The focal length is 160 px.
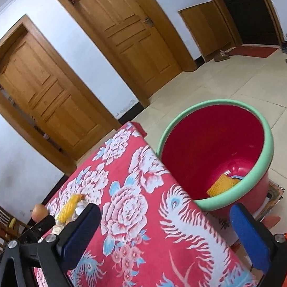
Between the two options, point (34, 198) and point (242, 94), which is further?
point (34, 198)

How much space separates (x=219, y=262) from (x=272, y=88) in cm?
139.2

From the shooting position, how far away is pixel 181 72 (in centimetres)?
225.2

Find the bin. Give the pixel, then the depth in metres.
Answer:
[216,144], 0.407 metres

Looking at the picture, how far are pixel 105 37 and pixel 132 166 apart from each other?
6.542ft

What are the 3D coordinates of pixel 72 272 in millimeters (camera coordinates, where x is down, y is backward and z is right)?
(256, -228, -160)

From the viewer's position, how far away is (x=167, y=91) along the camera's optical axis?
1.981 m

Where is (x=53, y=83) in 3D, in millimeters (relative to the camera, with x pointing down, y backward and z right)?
(-776, -1696, -1145)

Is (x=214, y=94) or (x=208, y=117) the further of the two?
(x=214, y=94)

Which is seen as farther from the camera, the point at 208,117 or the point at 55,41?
the point at 55,41

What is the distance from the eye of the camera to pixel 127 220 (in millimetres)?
247

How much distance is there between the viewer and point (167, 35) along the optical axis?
1846 millimetres

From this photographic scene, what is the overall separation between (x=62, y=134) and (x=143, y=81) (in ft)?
4.299

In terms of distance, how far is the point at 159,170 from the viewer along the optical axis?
0.924ft

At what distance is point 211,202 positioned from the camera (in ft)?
0.647

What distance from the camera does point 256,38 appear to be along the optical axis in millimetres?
1601

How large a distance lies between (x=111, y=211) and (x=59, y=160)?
75.36 inches

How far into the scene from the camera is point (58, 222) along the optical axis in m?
0.271
